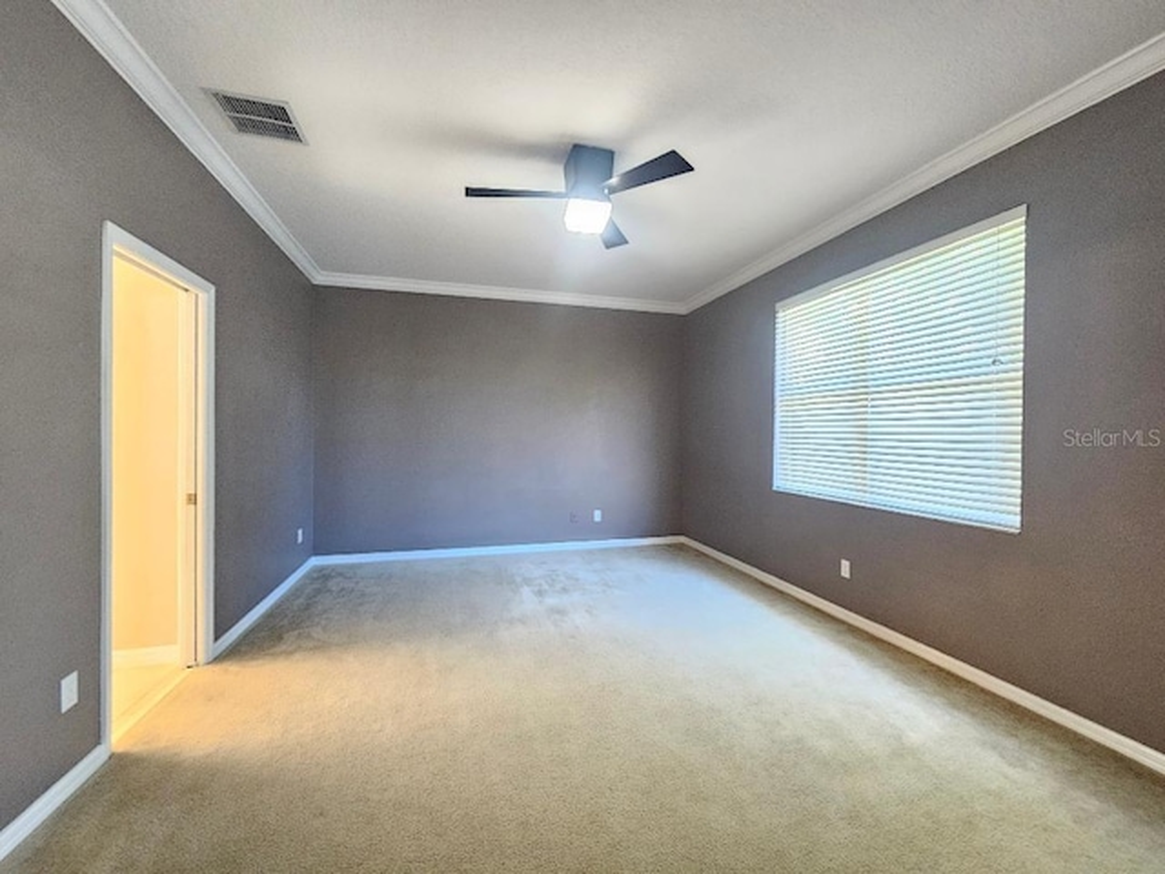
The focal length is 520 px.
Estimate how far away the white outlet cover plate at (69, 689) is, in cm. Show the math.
Endpoints: (69, 673), (69, 710)
Physical size ≈ 12.9 cm
Apparent size = 710 − 673 = 37 px
Distance from the camera = focal length × physical size / apparent size = 520 × 12.9 / 37 = 181.3 cm
